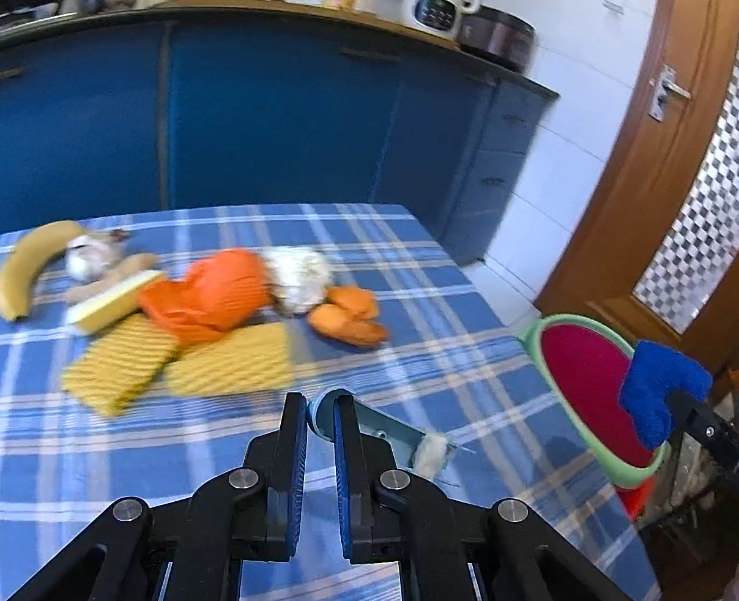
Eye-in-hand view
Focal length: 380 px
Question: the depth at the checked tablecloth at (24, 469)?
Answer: 5.7 inches

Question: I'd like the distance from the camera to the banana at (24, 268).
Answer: 9.4 inches

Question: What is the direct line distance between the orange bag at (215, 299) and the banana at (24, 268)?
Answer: 8.2 inches

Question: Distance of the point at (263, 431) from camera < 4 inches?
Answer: No

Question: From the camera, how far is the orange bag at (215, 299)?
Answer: 9.9 inches

